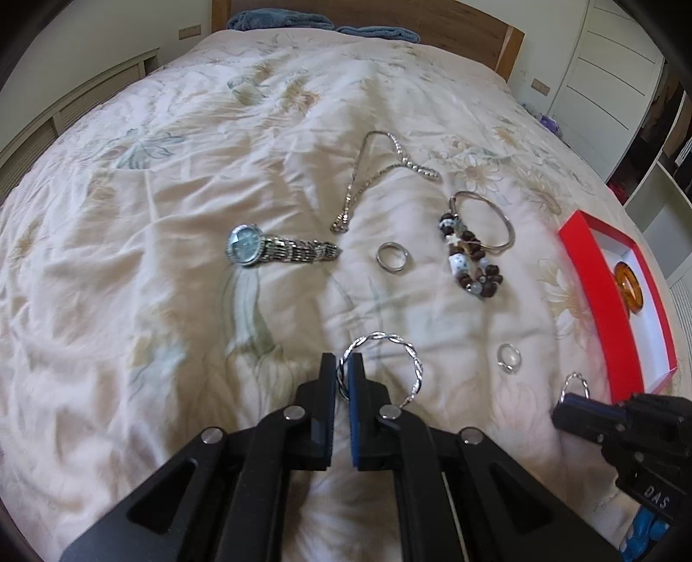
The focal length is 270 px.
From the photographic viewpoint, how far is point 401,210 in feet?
0.611

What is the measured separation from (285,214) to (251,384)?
0.334 ft

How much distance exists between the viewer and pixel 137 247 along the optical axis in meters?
0.125

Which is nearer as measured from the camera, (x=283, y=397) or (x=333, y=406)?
(x=333, y=406)

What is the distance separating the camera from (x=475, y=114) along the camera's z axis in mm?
381

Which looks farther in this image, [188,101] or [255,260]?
[188,101]

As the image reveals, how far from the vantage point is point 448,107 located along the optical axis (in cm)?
36.9

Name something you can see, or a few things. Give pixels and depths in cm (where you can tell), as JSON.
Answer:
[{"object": "twisted silver bangle", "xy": [381, 368]}, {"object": "plain ring", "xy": [391, 257]}, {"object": "thin bangle", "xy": [488, 215]}, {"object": "watch", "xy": [277, 250], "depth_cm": 14.5}, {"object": "bed", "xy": [129, 281], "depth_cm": 11.4}, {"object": "chain", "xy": [381, 172]}]

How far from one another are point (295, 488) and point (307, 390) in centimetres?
5.2

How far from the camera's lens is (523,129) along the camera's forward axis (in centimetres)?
44.7

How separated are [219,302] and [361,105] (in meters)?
0.261

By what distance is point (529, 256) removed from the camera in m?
0.191

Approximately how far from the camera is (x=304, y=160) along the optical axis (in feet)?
0.570

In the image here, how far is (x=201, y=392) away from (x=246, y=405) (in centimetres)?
2.1

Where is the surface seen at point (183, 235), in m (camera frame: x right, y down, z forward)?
(-0.093, -0.033, 0.133)

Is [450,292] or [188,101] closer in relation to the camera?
[450,292]

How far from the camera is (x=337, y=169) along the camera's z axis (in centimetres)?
18.8

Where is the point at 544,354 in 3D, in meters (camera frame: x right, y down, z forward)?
(0.140, 0.044, 0.142)
